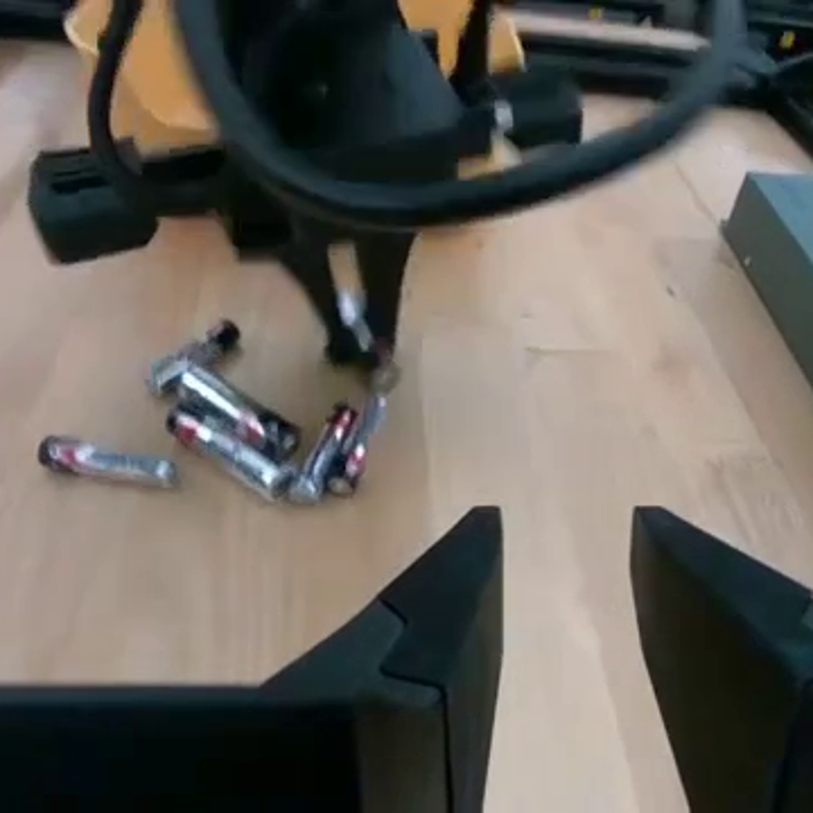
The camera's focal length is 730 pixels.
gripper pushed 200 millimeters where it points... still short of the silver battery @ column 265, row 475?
No

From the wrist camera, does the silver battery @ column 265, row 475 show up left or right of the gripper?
Left

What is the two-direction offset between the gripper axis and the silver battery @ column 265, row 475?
Left by 88 millimeters, down by 48 millimeters

